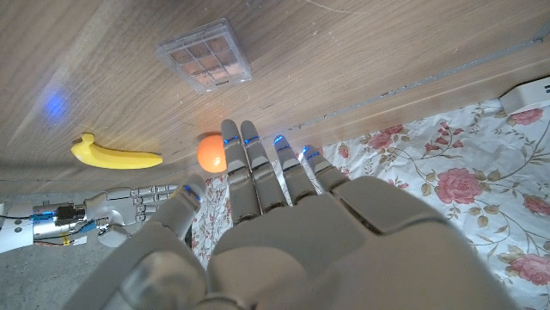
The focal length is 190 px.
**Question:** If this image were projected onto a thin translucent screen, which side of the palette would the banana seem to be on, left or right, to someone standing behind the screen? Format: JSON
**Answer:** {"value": "right"}

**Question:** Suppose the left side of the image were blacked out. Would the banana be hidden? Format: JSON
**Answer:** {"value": "yes"}

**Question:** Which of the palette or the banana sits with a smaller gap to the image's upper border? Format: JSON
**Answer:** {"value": "the palette"}

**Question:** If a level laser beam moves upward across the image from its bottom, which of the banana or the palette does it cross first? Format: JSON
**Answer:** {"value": "the banana"}

